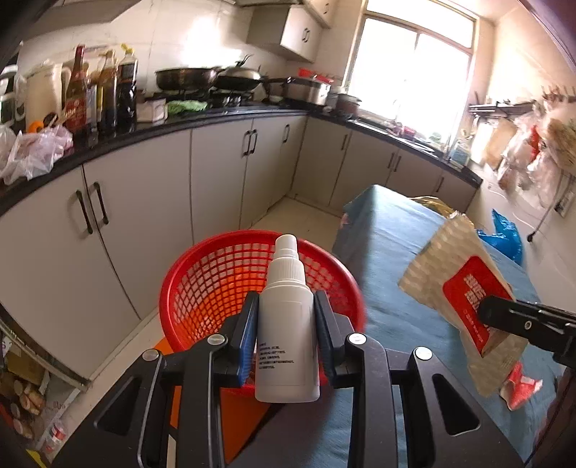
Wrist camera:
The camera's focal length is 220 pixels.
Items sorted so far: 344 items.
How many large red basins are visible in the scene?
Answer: There is one large red basin.
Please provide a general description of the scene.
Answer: The scene shows a kitchen with pale cabinets beneath a dark countertop that holds bottles and cookware. In the foreground, a white bottle is held in front of a red basin, beside a table with a blue patterned covering. Daylight enters through a large window at the back.
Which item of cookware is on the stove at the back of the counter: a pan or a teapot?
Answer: Pan
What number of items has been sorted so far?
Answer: A total of 344 items has been sorted so far.
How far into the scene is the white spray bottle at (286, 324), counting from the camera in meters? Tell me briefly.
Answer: 0.09 metres or so.
